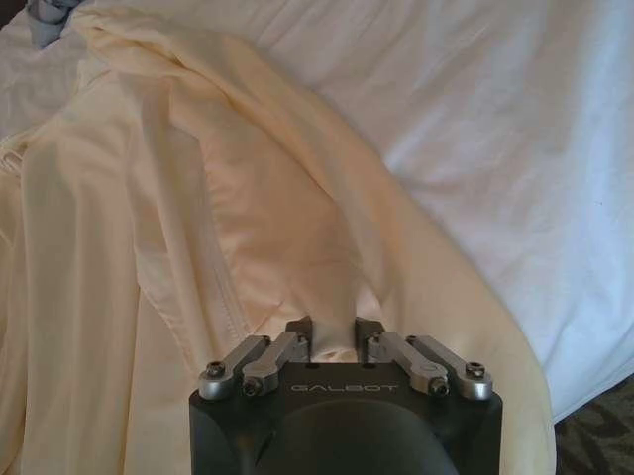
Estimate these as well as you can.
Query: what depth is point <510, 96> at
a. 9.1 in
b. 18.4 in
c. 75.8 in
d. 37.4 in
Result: a
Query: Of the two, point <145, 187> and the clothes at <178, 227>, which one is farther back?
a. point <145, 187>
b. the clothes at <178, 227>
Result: a
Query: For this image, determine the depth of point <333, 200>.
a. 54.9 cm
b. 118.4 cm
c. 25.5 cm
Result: c
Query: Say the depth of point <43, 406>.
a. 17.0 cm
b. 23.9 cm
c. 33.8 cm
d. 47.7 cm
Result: c
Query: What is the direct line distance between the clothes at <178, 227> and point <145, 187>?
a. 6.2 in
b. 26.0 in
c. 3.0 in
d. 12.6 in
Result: c
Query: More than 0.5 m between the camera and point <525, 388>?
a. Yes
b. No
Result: b
